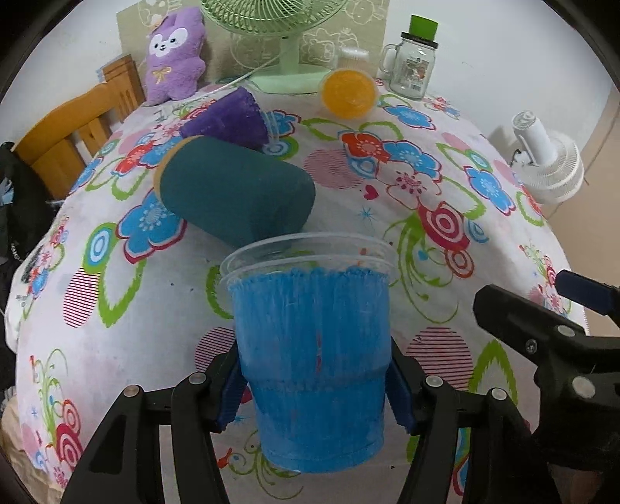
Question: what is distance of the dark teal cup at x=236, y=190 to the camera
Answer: 12.4 cm

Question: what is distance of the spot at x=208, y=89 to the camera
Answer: 34.4 cm

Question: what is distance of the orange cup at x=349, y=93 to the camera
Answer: 24.5 cm

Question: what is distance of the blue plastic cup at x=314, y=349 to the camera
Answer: 7.0 cm

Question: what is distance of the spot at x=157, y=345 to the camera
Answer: 12.6 cm

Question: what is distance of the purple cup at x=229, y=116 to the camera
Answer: 16.6 cm

